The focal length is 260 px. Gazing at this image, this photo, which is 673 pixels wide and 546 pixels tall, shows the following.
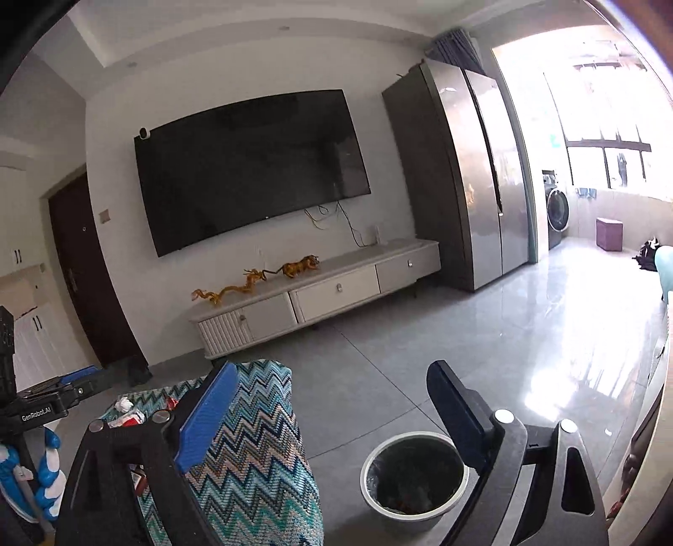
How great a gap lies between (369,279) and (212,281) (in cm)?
105.7

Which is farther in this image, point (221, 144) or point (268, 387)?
point (221, 144)

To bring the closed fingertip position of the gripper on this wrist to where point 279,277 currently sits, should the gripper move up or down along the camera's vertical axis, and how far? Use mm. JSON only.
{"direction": "up", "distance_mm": 137}

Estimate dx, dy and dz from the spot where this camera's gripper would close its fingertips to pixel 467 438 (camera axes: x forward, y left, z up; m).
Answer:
(-0.053, -0.050, -0.018)

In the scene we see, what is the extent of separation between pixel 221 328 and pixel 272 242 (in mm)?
667

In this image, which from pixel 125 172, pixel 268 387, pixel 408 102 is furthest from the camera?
pixel 408 102

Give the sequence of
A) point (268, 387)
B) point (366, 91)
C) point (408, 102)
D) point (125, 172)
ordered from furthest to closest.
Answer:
point (366, 91) > point (408, 102) > point (125, 172) > point (268, 387)

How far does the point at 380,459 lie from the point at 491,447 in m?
0.595

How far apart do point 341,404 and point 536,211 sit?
7.502ft

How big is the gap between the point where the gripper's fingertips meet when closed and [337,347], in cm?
142.4

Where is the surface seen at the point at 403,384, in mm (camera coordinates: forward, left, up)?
(1091, -321, -418)

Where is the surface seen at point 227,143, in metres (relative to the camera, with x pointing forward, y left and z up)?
(1.379, 0.678, 0.972)

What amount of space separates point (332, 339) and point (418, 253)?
0.881 metres

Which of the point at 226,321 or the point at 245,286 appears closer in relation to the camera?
the point at 226,321

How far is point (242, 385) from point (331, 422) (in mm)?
556

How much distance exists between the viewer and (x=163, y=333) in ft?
5.153

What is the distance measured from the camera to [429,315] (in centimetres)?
161.5

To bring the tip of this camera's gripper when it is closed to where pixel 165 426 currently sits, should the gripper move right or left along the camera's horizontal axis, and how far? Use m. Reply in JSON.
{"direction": "left", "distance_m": 0.059}

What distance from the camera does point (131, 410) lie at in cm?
47.7

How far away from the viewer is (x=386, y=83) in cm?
166.8

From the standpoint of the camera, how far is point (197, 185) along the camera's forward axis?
1.382m

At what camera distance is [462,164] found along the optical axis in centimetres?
138.9

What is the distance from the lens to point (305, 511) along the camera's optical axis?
0.262m

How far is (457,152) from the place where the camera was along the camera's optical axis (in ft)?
4.449

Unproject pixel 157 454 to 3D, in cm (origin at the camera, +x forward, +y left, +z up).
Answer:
(5.4, 5.4, -5.0)

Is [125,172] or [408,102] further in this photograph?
[408,102]

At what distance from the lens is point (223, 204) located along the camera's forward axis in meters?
1.483
